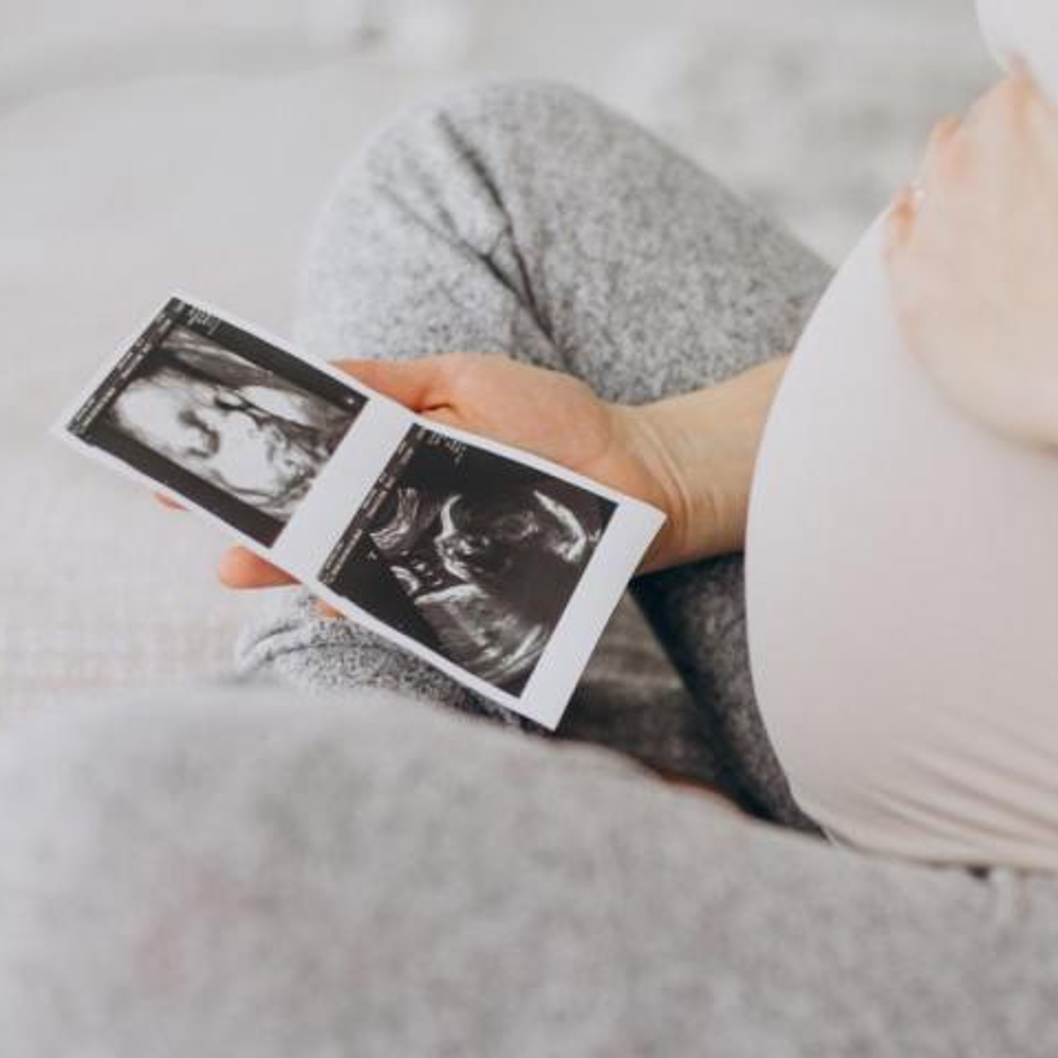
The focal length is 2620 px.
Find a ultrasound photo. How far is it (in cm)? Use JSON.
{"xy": [221, 419], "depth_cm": 94.2}
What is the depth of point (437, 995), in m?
0.648
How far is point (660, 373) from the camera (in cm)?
100.1
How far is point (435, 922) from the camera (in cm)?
65.0
